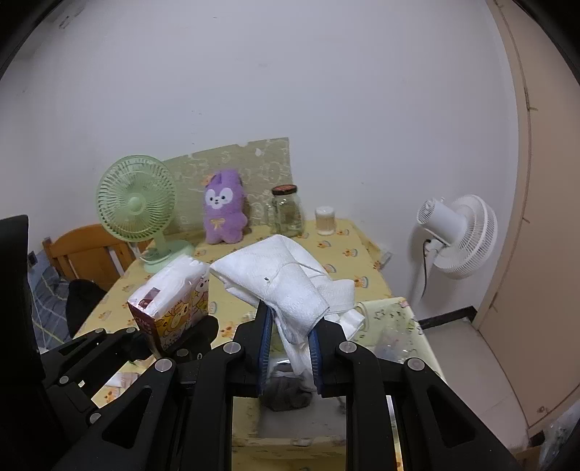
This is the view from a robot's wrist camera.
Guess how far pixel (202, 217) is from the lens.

About 72.8 cm

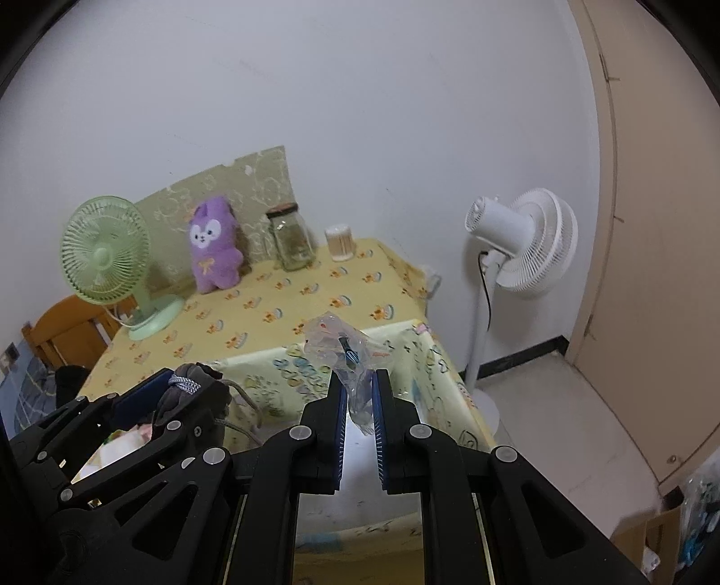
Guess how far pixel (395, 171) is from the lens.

About 61.9 cm

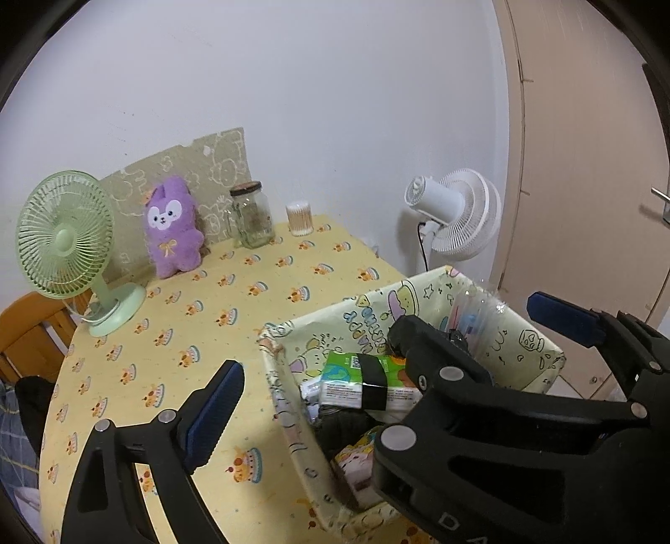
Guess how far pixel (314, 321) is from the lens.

About 20.0 cm

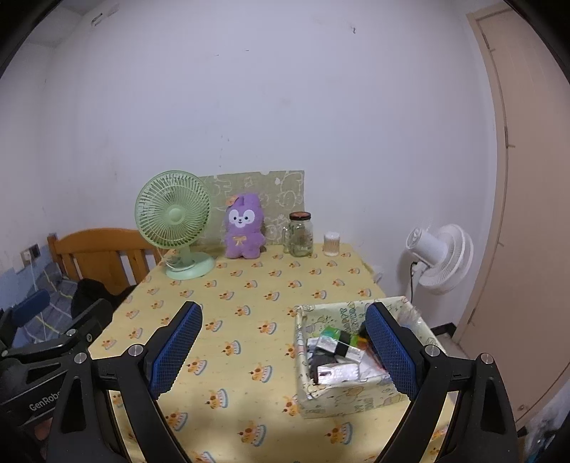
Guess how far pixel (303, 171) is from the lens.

About 74.4 cm

